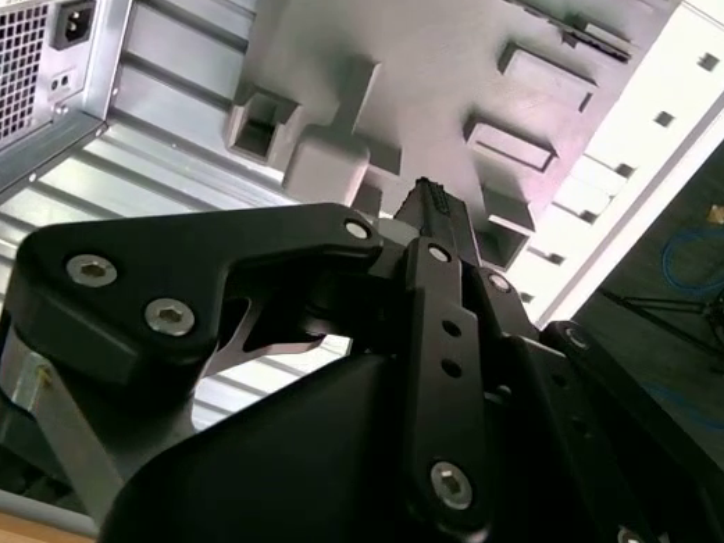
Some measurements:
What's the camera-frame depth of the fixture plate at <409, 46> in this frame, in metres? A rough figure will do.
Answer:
0.32 metres.
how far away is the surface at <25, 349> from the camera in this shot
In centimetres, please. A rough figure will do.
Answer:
It's 8 centimetres away.
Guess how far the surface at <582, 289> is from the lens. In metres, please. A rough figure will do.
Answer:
Somewhere near 0.41 metres.
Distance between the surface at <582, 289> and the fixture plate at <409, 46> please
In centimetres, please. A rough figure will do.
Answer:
Around 22 centimetres.
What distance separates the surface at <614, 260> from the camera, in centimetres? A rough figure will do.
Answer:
39 centimetres, roughly.
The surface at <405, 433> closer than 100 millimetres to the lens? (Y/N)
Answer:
Y
